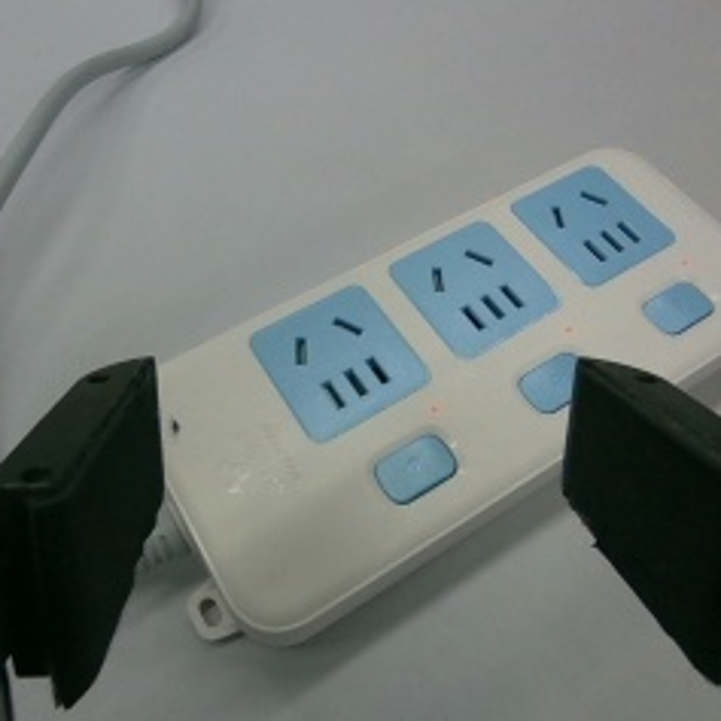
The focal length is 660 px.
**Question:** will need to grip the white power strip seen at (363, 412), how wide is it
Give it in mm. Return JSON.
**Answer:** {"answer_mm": 71}

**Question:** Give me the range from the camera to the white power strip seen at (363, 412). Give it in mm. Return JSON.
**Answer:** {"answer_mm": 158}

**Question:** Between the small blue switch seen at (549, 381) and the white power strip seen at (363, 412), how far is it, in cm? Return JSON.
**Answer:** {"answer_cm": 4.7}

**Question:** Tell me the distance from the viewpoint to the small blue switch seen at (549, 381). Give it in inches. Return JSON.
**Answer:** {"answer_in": 6.4}

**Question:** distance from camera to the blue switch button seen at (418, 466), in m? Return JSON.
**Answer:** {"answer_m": 0.151}

